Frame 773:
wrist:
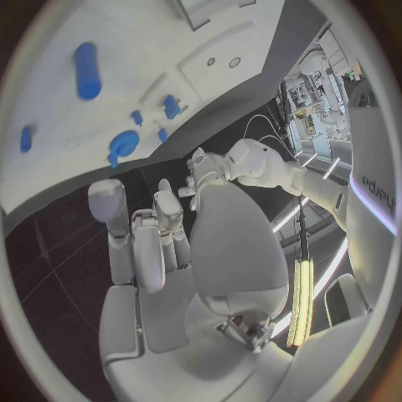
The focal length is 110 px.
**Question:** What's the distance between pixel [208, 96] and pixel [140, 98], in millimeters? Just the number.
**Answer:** 148

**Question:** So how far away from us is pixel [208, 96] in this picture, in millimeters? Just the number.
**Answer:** 204

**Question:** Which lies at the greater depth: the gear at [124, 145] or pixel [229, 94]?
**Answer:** pixel [229, 94]

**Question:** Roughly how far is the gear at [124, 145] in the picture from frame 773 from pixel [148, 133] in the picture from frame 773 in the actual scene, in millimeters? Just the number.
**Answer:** 71

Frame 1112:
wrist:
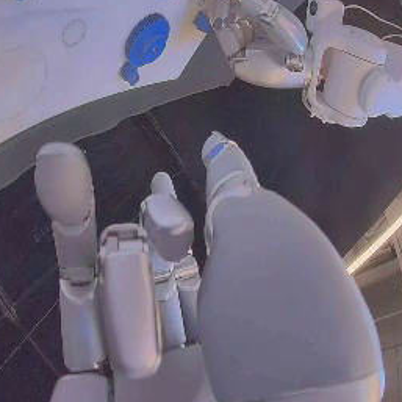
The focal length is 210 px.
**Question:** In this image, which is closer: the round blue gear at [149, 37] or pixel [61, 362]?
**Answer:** round blue gear at [149, 37]

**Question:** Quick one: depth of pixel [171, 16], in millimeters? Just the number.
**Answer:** 233

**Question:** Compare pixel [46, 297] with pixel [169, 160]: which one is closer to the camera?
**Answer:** pixel [46, 297]

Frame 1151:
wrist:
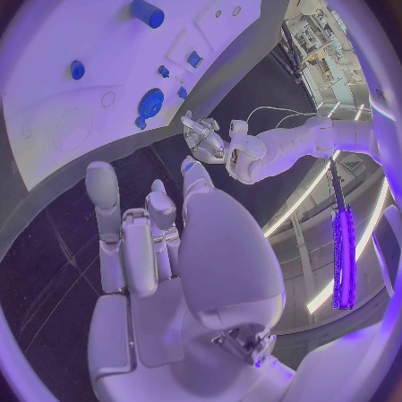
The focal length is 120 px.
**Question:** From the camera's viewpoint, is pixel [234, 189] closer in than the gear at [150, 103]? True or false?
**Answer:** False.

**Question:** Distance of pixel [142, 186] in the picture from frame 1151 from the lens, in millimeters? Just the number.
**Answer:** 777

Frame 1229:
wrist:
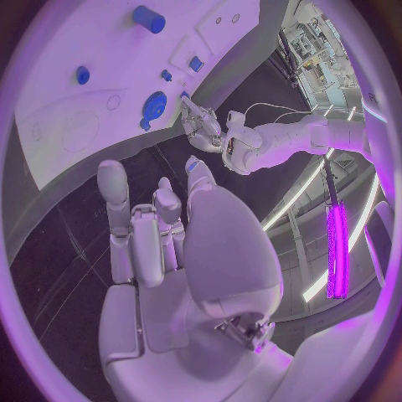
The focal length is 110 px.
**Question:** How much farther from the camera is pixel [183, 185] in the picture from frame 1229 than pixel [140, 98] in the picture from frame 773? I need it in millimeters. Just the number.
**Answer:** 921

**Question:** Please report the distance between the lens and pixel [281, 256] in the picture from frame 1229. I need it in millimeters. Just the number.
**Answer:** 2069

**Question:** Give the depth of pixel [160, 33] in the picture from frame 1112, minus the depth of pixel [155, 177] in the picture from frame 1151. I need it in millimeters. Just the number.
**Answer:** -663

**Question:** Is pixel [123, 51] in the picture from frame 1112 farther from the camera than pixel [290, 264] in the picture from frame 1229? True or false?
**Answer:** False.

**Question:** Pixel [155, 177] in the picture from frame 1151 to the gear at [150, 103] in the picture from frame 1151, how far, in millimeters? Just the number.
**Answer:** 740

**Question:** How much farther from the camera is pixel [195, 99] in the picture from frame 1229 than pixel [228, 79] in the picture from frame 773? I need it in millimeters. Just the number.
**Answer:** 162

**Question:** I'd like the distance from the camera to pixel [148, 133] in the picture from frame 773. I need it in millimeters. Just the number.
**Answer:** 224

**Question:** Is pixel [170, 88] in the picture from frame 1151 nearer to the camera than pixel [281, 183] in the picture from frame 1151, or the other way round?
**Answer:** pixel [170, 88] in the picture from frame 1151

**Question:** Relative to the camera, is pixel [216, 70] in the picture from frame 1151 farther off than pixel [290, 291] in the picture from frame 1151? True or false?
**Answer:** False.

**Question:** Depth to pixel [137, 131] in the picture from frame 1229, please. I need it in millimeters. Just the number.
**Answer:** 237

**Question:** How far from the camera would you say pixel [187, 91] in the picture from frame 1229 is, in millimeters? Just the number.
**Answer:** 258

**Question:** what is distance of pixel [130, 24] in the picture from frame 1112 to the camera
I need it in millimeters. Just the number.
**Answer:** 195

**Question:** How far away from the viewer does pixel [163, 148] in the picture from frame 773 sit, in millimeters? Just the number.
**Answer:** 384

